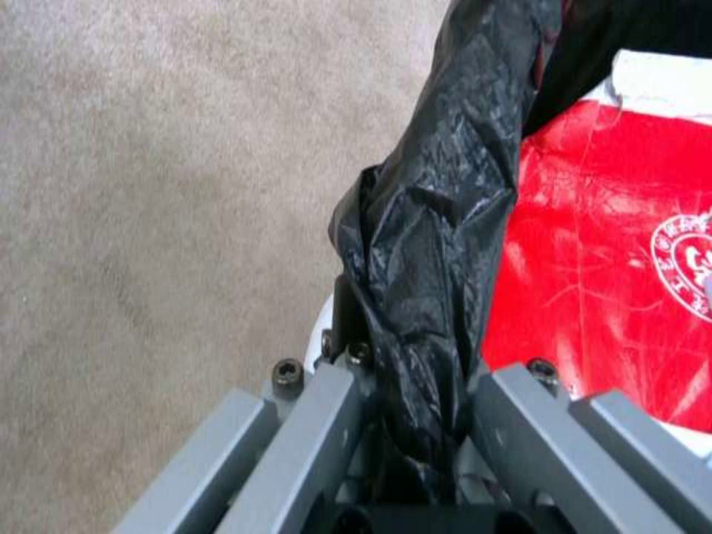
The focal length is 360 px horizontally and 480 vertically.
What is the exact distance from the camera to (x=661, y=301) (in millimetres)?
121

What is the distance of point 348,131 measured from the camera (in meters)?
0.612

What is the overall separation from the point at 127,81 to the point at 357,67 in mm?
369

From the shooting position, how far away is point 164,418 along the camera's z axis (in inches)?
15.59

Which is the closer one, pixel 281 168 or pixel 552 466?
pixel 552 466

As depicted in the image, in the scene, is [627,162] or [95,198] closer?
[627,162]

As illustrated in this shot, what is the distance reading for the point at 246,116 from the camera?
21.23 inches

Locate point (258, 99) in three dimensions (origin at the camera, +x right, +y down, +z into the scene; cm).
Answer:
(-15.0, -19.3, 55.6)

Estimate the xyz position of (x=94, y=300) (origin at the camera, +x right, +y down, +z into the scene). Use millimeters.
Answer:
(-290, 29, 398)

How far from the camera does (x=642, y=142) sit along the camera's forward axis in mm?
129

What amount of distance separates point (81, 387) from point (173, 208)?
7.12 inches

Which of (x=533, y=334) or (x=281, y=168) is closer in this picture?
(x=533, y=334)

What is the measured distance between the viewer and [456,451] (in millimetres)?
91

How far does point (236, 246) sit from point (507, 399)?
1.460 ft

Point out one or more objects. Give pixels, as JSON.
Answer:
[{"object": "black bag", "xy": [431, 245]}]

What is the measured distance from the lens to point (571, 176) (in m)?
0.139

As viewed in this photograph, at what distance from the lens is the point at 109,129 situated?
17.91 inches

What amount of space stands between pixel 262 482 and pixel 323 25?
69.8cm
